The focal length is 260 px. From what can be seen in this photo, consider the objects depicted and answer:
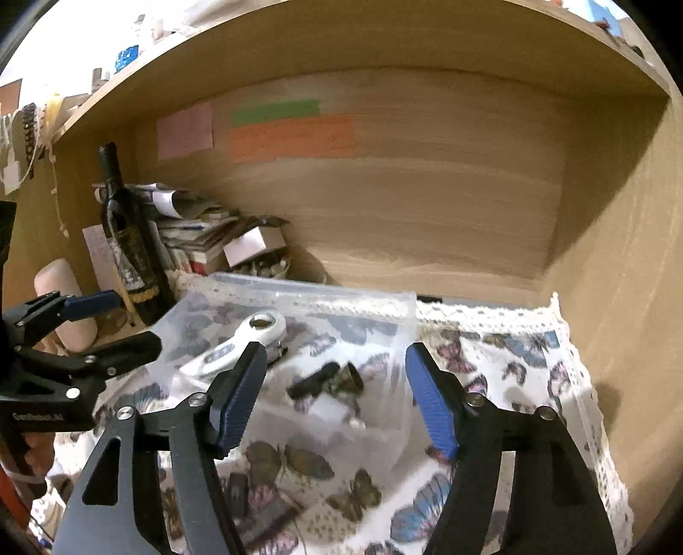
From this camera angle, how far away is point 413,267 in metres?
0.39

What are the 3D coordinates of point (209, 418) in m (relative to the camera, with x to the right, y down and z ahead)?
(-0.038, 0.041, 0.066)

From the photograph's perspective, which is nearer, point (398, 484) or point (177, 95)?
point (398, 484)

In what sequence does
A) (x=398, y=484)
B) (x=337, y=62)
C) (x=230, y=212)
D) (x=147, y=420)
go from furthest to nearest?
1. (x=230, y=212)
2. (x=337, y=62)
3. (x=398, y=484)
4. (x=147, y=420)

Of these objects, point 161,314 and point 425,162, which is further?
point 161,314

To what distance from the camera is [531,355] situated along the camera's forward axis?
0.25m

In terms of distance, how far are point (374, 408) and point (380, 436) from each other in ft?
0.10

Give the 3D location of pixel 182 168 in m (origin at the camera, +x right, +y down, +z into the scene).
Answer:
(-0.285, -0.215, 0.399)

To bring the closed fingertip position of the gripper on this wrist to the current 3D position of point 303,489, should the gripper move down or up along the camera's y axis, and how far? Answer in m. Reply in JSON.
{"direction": "down", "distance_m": 0.128}

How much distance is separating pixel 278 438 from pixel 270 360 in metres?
0.09

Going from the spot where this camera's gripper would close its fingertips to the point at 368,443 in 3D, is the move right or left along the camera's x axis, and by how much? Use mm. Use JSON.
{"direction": "right", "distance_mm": 28}

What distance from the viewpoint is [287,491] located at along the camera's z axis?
0.16 metres

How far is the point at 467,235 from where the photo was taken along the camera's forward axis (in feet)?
1.12

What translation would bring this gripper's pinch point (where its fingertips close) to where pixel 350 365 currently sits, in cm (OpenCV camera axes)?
(1.4, 4.3, 11.7)

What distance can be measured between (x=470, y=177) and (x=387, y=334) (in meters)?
0.24

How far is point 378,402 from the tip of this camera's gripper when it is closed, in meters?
0.14

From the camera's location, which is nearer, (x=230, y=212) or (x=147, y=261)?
(x=147, y=261)

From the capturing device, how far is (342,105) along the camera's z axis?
29.4 cm

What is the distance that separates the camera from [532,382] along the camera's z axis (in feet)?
0.73

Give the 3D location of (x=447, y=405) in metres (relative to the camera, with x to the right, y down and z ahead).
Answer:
(0.036, 0.039, 0.072)

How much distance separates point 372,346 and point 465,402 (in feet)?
0.77

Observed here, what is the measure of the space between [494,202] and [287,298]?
32.2 cm

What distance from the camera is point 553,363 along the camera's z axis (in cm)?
23.3

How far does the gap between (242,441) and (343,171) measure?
0.35 metres

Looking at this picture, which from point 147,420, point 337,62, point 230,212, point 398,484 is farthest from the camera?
point 230,212

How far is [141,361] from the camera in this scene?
0.11m

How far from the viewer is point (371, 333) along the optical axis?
321mm
